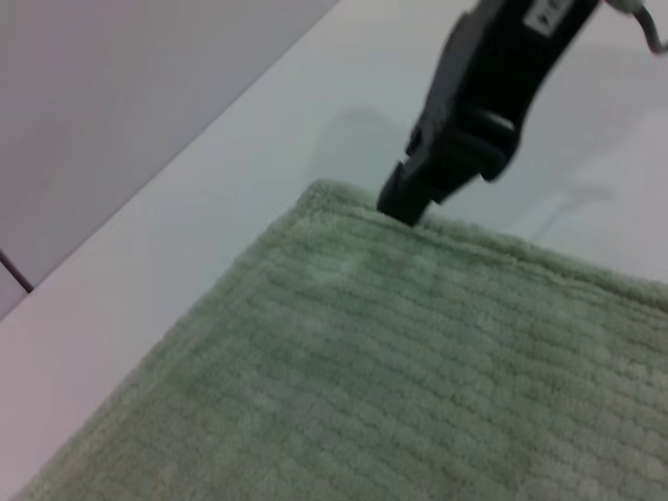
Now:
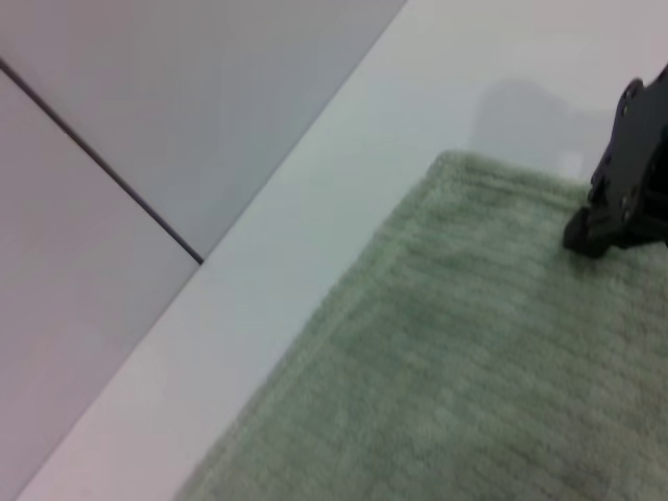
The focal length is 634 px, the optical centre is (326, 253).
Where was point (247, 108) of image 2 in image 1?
[101, 115]
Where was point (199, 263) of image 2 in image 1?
[28, 291]
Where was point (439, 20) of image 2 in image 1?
[323, 59]
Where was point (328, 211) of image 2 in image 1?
[185, 237]
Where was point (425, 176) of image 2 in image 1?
[294, 205]
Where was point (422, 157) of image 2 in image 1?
[293, 186]
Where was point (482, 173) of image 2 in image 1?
[354, 204]
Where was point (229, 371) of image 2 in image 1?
[39, 415]
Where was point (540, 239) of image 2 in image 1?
[409, 273]
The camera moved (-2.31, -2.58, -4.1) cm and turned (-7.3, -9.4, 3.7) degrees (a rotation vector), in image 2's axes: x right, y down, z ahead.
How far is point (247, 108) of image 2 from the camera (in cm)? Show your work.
Match in image 1: (101, 115)
Lens distortion: small
Without the rotation = (101, 115) rotated by (7.3, 9.4, -3.7) degrees = (196, 47)
Disparity in y = 47 − 108 = -61 px
Pixels from centre = 47 − 253 = -206 px
Depth = (focal length × move down − pixels from centre × move ahead) / disparity = (634 × (-2.58) − (-206) × (-4.1)) / (-61) = (-1635.72 − 844.6) / (-61) = -2480.32 / (-61) = 40.7 cm
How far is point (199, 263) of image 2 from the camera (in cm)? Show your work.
Match in image 1: (28, 291)
Lens distortion: small
Without the rotation = (28, 291) rotated by (7.3, 9.4, -3.7) degrees = (148, 225)
Disparity in x = 148 − 199 = -51 px
Pixels from centre = 148 − 326 = -178 px
Depth = (focal length × move right − pixels from centre × move ahead) / disparity = (634 × (-2.31) − (-178) × (-4.1)) / (-51) = (-1464.54 − 729.8) / (-51) = -2194.34 / (-51) = 43.0 cm
